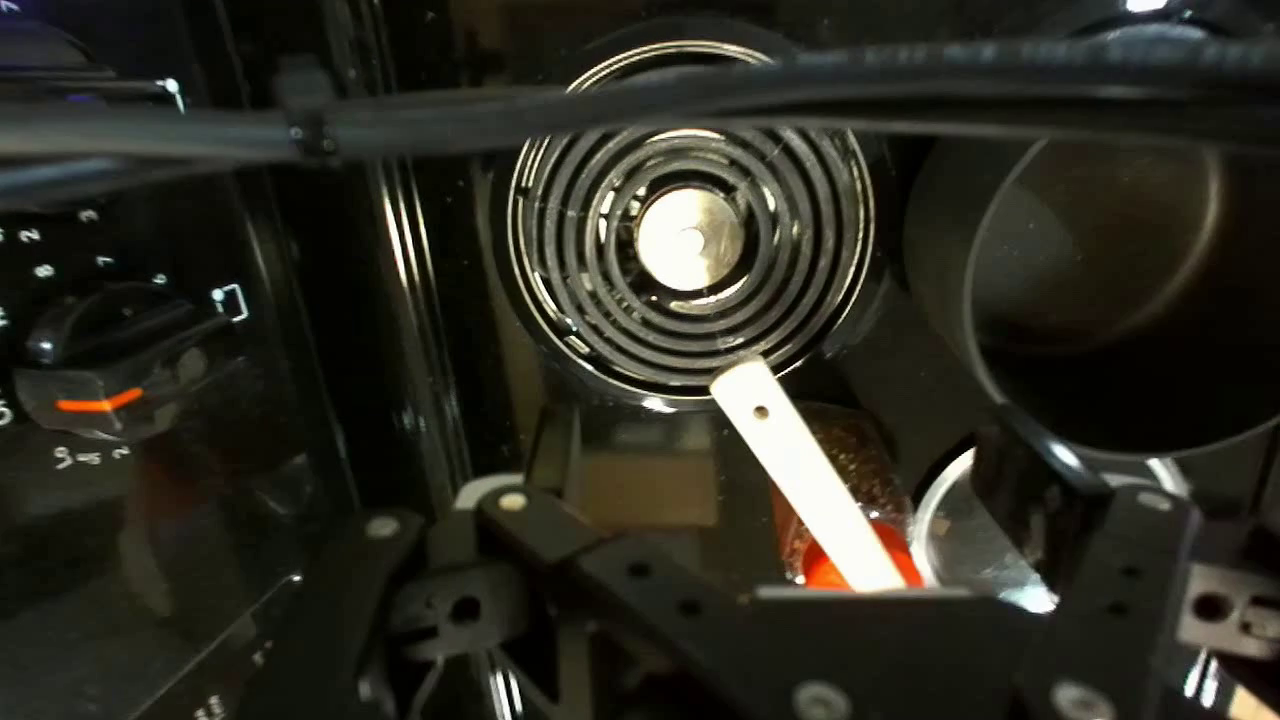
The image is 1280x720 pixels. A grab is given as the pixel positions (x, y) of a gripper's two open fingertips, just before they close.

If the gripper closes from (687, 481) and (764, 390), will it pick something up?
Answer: No

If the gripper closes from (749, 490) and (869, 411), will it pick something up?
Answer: Yes

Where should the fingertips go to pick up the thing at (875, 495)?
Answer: [[746, 494], [875, 410]]

